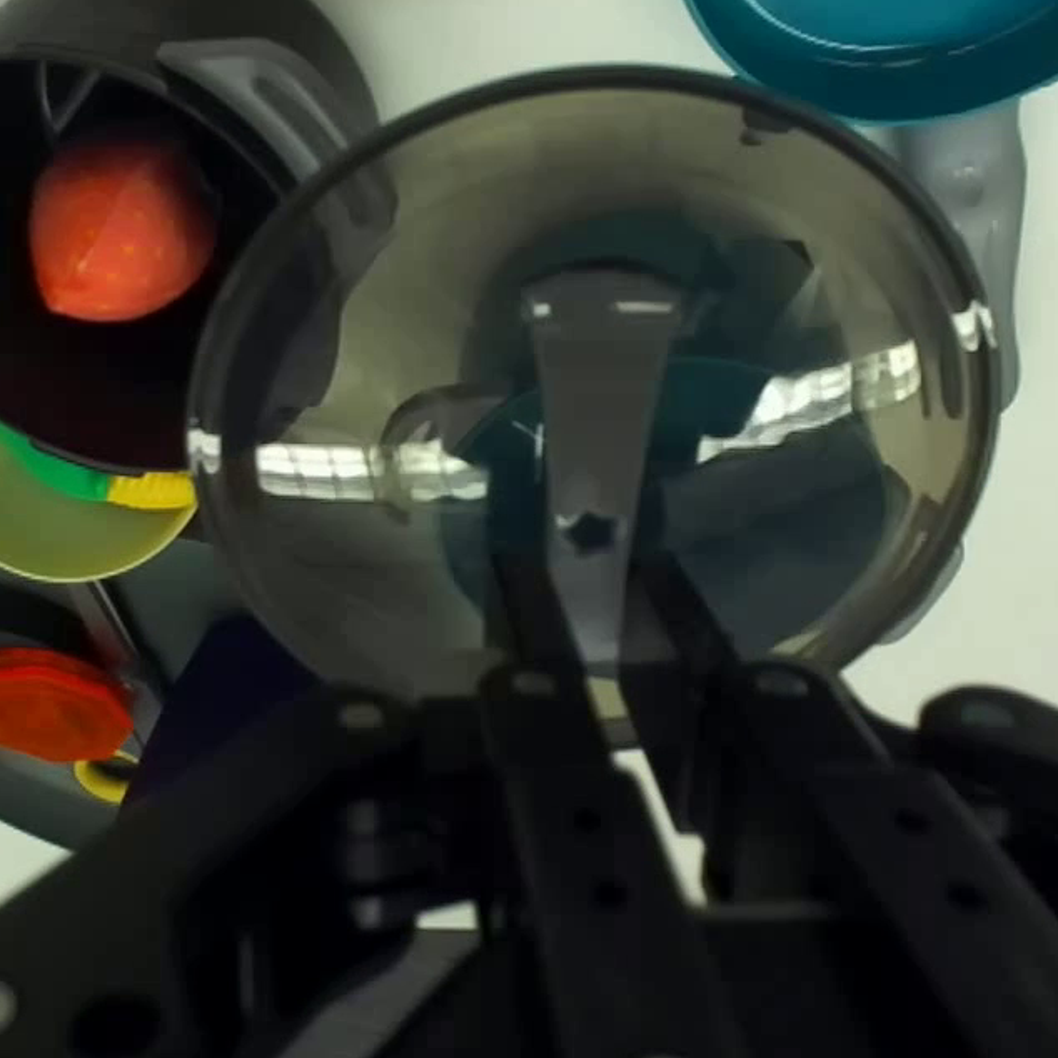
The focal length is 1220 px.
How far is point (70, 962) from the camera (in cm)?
8.9
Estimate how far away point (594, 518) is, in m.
0.163
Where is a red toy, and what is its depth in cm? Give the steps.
Location: (115, 226)
Endpoints: (116, 124), (128, 322)
Size in pixels = sqrt((128 - 116)^2 + (322 - 124)^2) = 198 px
Actual size: about 5.0 cm
Depth = focal length * actual size / size in pixels = 1220 * 5.0 / 198 = 30.8 cm
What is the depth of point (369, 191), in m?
0.160
